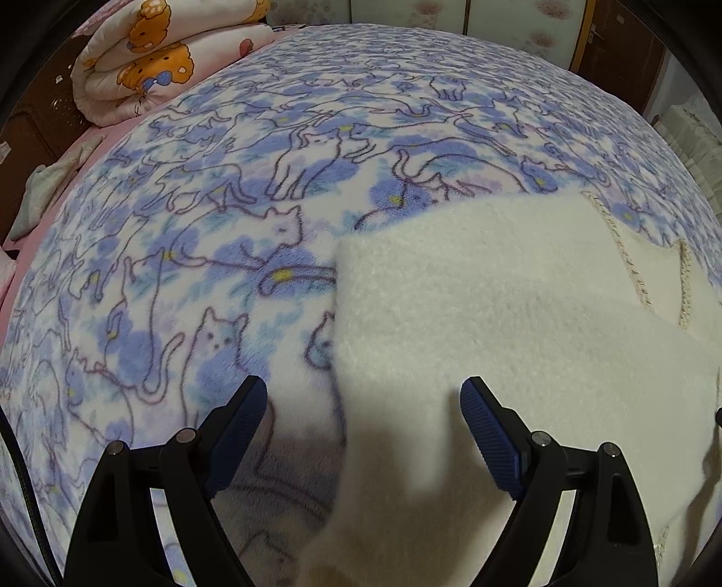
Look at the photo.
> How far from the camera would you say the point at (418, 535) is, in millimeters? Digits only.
94
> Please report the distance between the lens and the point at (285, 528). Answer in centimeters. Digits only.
10.8
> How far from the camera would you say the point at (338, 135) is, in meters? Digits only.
0.233
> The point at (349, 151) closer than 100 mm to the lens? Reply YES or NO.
NO
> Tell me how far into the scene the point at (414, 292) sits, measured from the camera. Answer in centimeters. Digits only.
14.8
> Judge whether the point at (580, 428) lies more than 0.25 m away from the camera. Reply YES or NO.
NO
